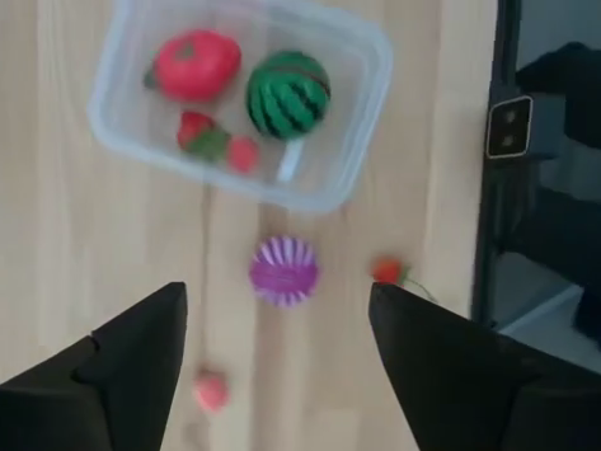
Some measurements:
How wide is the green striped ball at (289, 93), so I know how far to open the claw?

Roughly 6.1 cm.

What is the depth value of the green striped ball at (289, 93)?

28.6 cm, roughly.

